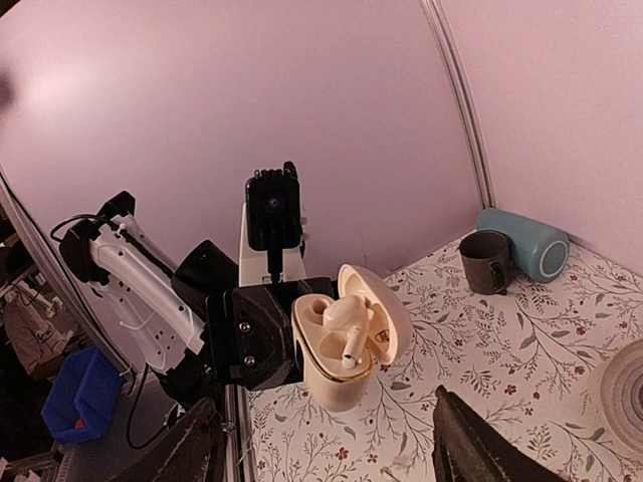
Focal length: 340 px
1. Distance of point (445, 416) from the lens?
7.7 cm.
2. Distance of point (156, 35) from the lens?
52.7 cm.
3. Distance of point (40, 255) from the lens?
59.0 cm.
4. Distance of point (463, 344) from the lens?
49.9 cm.
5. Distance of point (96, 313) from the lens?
68.2 cm.
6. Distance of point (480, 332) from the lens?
50.4 cm.
